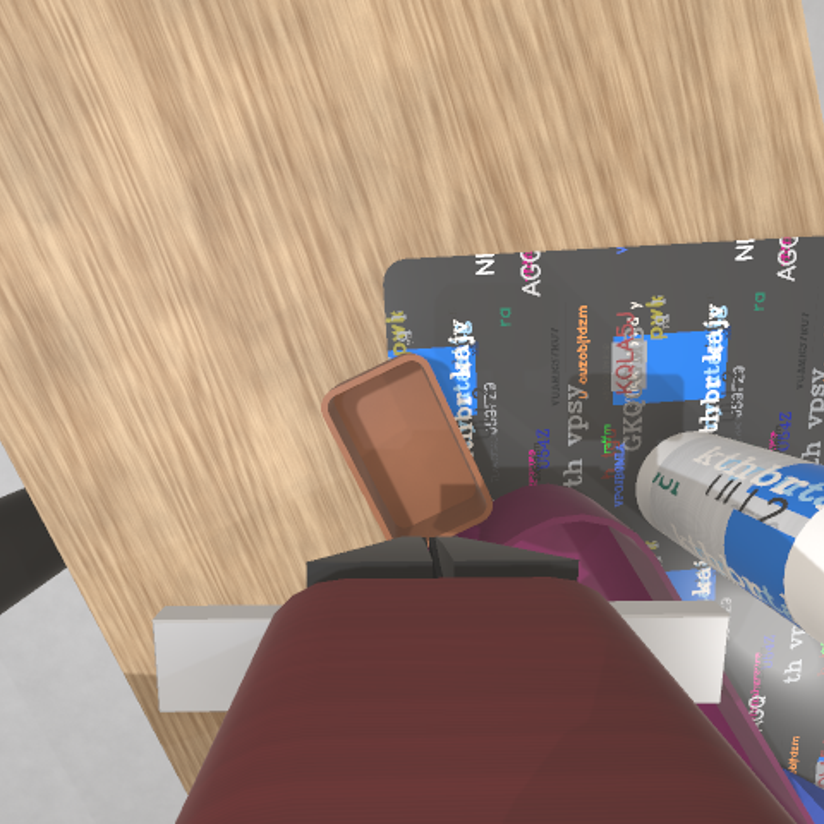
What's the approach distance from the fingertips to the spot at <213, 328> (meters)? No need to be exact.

0.12 m.

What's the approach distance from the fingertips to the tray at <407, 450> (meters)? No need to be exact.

0.12 m.

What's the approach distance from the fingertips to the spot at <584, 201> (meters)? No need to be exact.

0.13 m.

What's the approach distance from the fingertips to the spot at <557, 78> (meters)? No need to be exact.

0.12 m.

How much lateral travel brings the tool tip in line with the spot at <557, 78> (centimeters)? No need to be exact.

8 cm right.

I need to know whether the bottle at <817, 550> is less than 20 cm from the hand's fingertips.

Yes.

